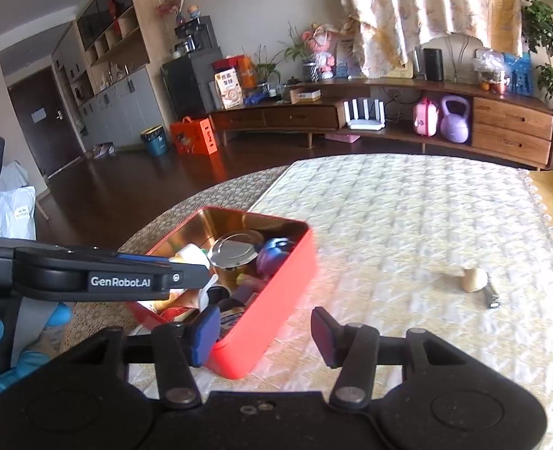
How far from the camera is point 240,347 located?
9.13 inches

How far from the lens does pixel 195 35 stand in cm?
207.2

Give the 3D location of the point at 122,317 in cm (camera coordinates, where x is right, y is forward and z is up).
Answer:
(-21.5, 34.4, -12.6)

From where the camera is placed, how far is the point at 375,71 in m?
1.576

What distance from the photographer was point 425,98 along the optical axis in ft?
4.604

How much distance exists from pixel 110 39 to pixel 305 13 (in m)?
2.439

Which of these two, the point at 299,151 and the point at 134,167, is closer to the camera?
the point at 299,151

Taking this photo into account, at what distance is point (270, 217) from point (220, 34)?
247.4 centimetres

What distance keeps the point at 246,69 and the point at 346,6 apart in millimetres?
1030

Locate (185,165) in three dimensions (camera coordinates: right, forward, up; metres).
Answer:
(-0.753, 2.290, 0.501)

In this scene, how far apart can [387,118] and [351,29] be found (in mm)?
650

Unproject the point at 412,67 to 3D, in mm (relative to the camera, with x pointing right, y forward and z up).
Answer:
(849, 1454, 990)

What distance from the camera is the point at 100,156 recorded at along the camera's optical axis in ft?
12.673

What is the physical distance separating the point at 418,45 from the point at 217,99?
1.616m

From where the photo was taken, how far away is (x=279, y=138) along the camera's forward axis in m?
2.267

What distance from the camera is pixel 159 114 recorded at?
2669mm

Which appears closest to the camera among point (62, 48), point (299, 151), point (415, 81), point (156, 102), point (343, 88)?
point (415, 81)

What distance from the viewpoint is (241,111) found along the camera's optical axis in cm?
209.0

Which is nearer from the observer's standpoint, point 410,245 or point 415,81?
point 410,245

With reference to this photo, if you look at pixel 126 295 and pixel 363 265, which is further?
pixel 363 265

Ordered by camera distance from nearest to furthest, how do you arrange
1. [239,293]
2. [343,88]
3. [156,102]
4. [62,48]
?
1. [239,293]
2. [343,88]
3. [156,102]
4. [62,48]

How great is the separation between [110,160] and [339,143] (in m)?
3.087

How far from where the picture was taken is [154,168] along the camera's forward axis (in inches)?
96.74
